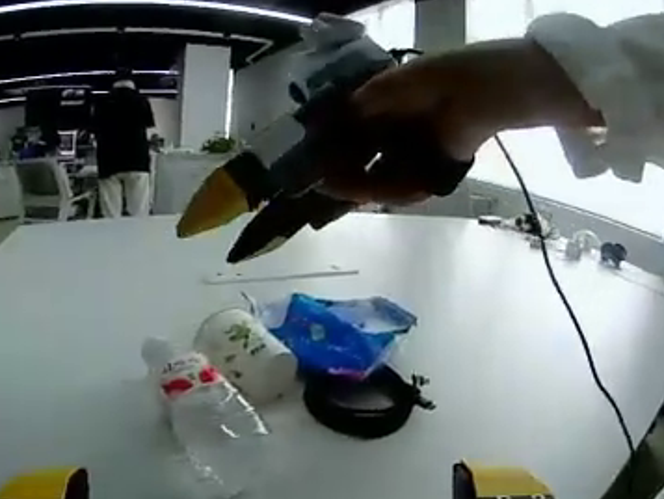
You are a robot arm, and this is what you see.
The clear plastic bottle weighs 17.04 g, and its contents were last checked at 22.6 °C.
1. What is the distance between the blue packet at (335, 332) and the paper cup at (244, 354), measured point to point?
Close to 113 mm.
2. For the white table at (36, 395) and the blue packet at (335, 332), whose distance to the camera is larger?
Looks like the blue packet.
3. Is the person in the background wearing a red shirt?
No, the person in the background is wearing a black shirt.
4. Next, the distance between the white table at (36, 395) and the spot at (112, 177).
Approximately 2686 mm.
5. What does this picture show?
A hand holds a gripper device with a yellow tip and a dark tip above a white table with a clear plastic bottle, a white cup, a blue packet and a black ring-shaped object on it, while a person stands in the background.
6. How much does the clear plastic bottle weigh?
The clear plastic bottle weighs 17.04 g.
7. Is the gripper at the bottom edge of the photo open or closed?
It is open.
